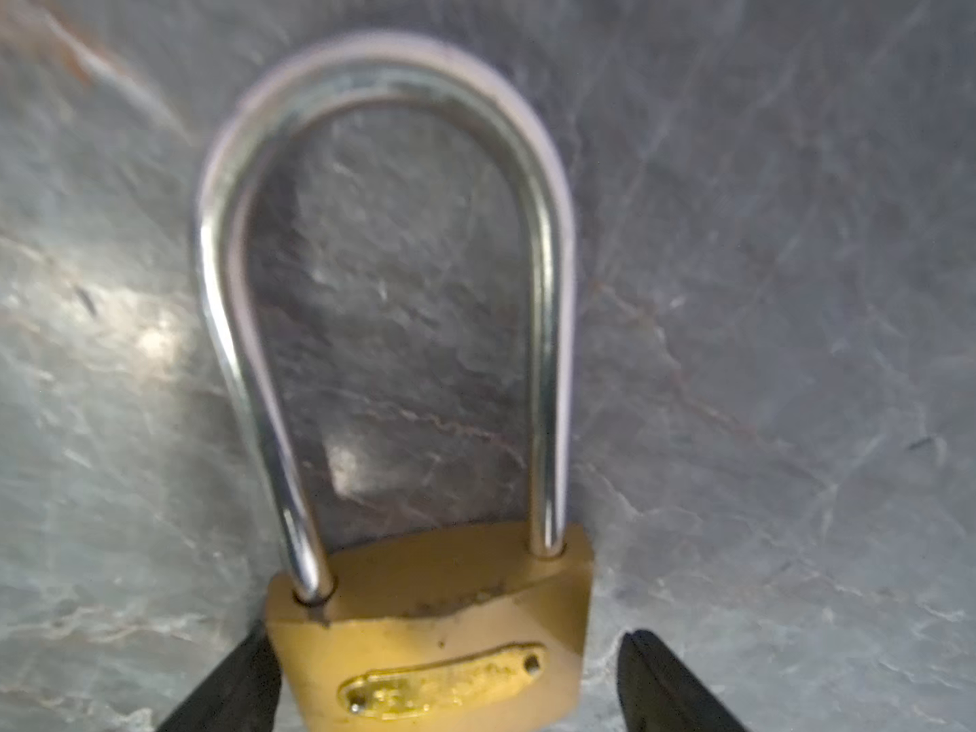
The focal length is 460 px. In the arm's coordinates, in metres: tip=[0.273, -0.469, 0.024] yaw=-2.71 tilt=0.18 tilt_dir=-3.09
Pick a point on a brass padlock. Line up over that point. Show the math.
Brass padlock: pixel (435, 636)
Spot straight below the gripper: (435, 666)
Error right in the image ≈ -0.002 m
Error up in the image ≈ 0.021 m
Image right, in the arm's axes = (cos(yaw), sin(yaw)) = (cos(-2.71), sin(-2.71)) = (-0.908, -0.418)
Image up, in the arm's axes = (-sin(yaw), cos(yaw)) = (0.418, -0.908)
Move = error right × image right + error up × image up = -0.002 × (-0.908, -0.418) + 0.021 × (0.418, -0.908) = (0.011, -0.018) m
New position = tip + move = (0.273, -0.469) + (0.011, -0.018) = (0.284, -0.487) m
Distance to move = √(0.011² + (-0.018)²) = 0.021 m
Lined up already (within 0.02 m)? 0.021 ≥ 0.02, so no
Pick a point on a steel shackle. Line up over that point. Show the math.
Steel shackle: pixel (544, 317)
Spot straight below the gripper: (435, 666)
Error right in the image ≈ 0.018 m
Error up in the image ≈ 0.067 m
Image right, in the arm's axes = (cos(yaw), sin(yaw)) = (cos(-2.71), sin(-2.71)) = (-0.908, -0.418)
Image up, in the arm's axes = (-sin(yaw), cos(yaw)) = (0.418, -0.908)
Move = error right × image right + error up × image up = 0.018 × (-0.908, -0.418) + 0.067 × (0.418, -0.908) = (0.012, -0.068) m
New position = tip + move = (0.273, -0.469) + (0.012, -0.068) = (0.285, -0.537) m
Distance to move = √(0.012² + (-0.068)²) = 0.069 m
Lined up already (within 0.02 m)? 0.069 ≥ 0.02, so no
